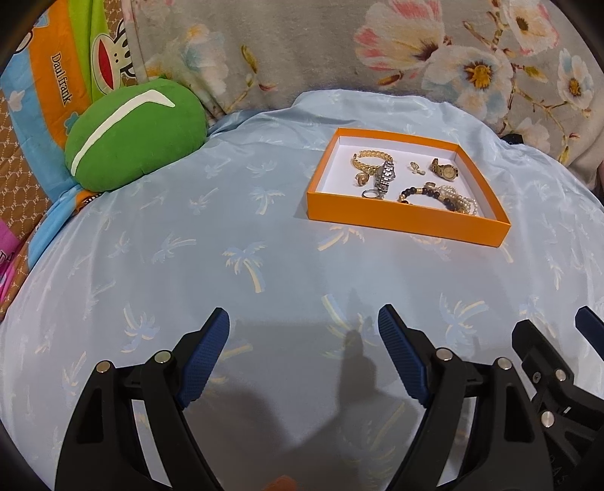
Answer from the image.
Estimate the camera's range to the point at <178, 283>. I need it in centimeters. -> approx. 17.5 cm
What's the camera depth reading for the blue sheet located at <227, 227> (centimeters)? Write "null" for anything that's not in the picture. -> approx. 22.5 cm
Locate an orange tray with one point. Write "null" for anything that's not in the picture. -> <400, 218>
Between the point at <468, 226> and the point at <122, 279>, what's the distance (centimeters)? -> approx. 33.4 cm
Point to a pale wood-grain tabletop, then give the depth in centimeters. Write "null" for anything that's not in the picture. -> null
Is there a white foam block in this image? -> no
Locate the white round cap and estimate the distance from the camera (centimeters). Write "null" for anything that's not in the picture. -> null
